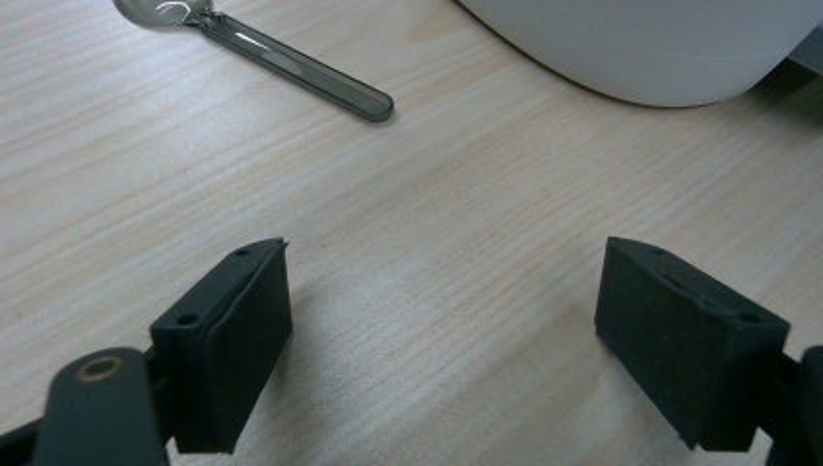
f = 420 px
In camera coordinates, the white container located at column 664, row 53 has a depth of 12.4 centimetres.
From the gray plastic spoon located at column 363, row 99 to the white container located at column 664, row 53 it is 9.3 centimetres.
